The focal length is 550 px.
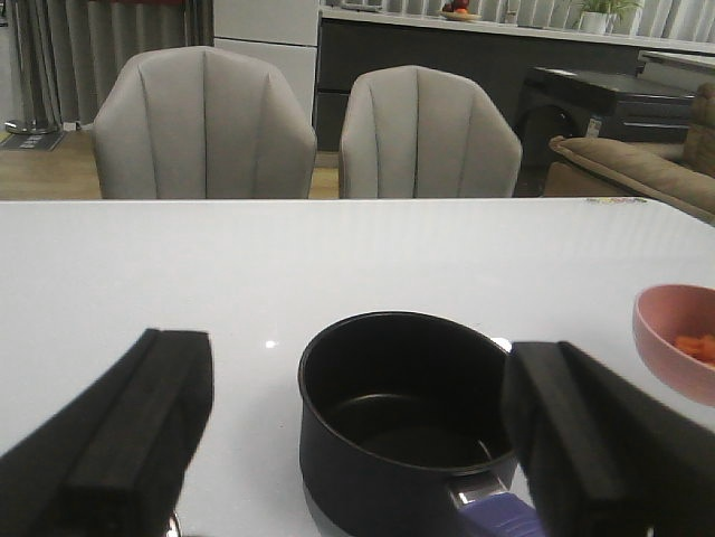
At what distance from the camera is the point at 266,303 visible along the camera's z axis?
613 millimetres

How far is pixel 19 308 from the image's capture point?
0.560 metres

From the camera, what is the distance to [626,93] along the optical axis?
1770mm

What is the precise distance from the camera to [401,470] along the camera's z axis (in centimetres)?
31.5

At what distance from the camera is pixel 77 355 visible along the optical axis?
1.653ft

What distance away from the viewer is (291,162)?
122.0cm

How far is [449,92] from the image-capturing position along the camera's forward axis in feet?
4.396

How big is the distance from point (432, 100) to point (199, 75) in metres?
0.547

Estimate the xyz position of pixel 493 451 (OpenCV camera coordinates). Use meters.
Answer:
(0.105, 0.161, 0.428)

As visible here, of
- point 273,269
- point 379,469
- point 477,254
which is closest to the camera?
point 379,469

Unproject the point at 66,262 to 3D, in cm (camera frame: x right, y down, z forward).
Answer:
(-34.4, 2.2, 65.0)

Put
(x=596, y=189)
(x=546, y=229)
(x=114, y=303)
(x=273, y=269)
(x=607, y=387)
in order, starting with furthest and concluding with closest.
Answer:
(x=596, y=189) → (x=546, y=229) → (x=273, y=269) → (x=114, y=303) → (x=607, y=387)

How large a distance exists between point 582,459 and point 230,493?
36.0cm

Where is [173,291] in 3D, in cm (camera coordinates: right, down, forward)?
(-20.7, 5.4, 61.8)

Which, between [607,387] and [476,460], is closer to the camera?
[607,387]

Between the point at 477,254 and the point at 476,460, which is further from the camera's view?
the point at 477,254

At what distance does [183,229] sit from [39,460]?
72.0 cm

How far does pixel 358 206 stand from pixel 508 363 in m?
0.808

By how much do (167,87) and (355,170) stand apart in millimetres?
437

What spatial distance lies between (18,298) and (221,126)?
28.80 inches

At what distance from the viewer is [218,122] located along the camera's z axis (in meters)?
1.230

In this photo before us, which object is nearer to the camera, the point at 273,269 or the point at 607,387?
the point at 607,387

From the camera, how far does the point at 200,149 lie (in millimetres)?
1234
